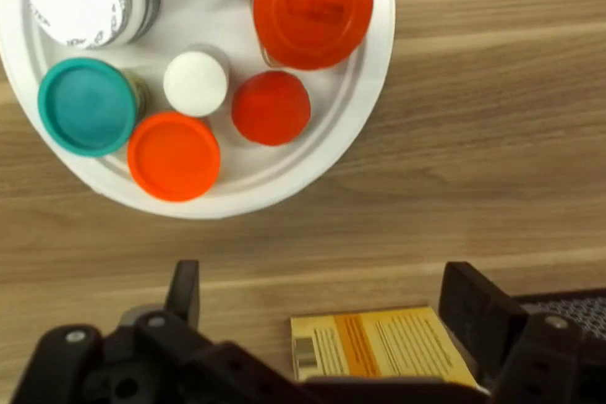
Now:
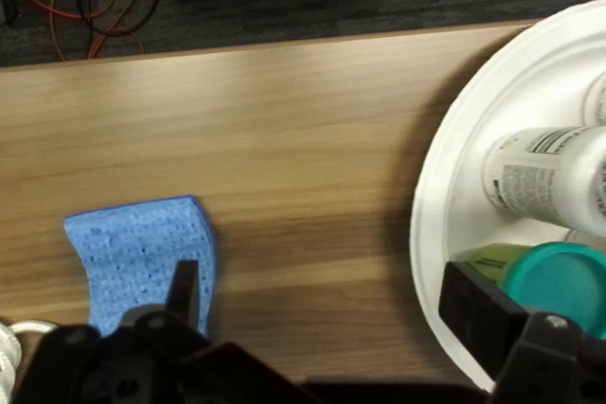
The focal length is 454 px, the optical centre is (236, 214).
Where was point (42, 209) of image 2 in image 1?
out of view
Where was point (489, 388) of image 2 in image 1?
[106, 193]
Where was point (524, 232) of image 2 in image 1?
[136, 57]
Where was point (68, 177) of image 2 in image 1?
out of view
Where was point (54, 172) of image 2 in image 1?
out of view
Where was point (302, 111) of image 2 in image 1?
out of view
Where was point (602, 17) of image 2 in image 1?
out of view
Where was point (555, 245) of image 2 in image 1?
[72, 62]
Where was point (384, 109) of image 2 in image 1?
out of view
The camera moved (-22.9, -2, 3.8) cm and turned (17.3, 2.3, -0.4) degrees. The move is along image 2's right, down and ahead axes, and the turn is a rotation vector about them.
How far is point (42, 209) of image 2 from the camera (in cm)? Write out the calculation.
Same point in image 1: out of view, so can't triangulate
Depth ≈ 24.0 cm
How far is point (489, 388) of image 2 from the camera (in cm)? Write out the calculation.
Same point in image 1: (106, 193)
Lens distortion: small
Without the rotation = (106, 193) rotated by (-17.3, -2.3, 0.4) degrees = (81, 332)
Shift in x = 81 - 489 = -408 px
Pixels from centre = 81 - 236 = -155 px
Depth = (focal length × move right - pixels from centre × move ahead) / shift = (454 × (-22.9) - (-155) × 3.8) / (-408) = (-10396.6 - (-589)) / (-408) = -9807.6 / (-408) = 24.0 cm
